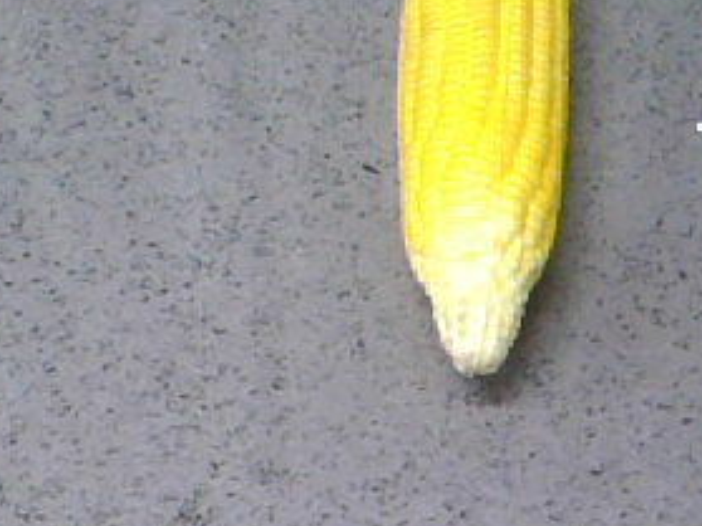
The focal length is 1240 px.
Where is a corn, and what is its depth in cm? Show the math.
Position in the image: (484, 33)
Edge pixels: (398, 127), (567, 127)
Size in the image = 567 − 398 = 169 px
Real size ≈ 4.6 cm
Distance from the camera = focal length × real size ÷ size in the image = 1240 × 4.6 ÷ 169 = 33.8 cm
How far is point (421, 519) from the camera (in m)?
0.31
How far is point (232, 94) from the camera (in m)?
0.40
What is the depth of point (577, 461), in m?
0.32
